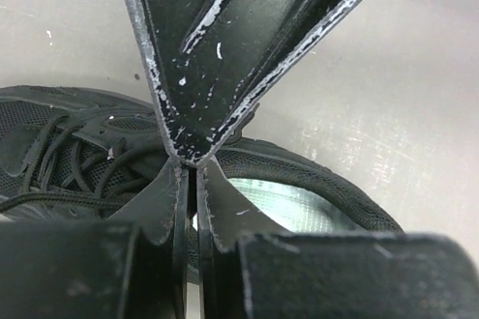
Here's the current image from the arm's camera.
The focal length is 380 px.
To get my fingers lined up with the shoe at (38, 152), which way and how far do I move sideways?
Options: right by 81 millimetres | left by 81 millimetres
-> left by 81 millimetres
Robot, how far forward along the approach axis is the shoe at (38, 152) from your fingertips?
Options: 7 millimetres | 53 millimetres | 27 millimetres | 13 millimetres
-> 27 millimetres
